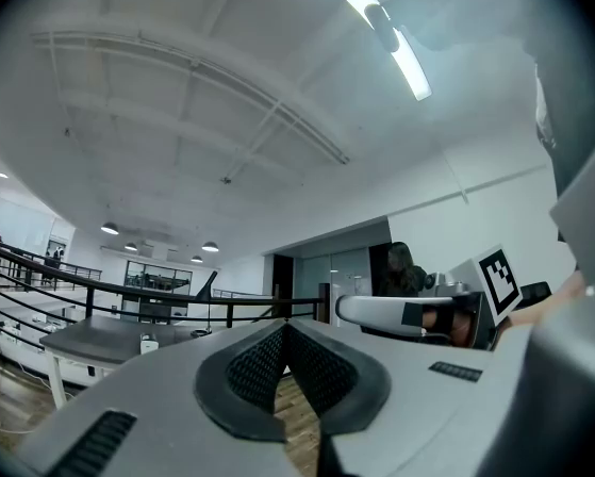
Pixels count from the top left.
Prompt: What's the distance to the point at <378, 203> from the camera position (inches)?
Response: 90.1 in

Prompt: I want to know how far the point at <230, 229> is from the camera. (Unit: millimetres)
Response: 6166 mm

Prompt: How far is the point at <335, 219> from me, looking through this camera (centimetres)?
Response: 284.6 cm

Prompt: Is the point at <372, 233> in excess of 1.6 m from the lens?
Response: yes

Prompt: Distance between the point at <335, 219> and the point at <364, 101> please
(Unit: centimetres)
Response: 193.8 cm

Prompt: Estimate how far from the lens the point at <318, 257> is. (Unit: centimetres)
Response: 555.7 cm

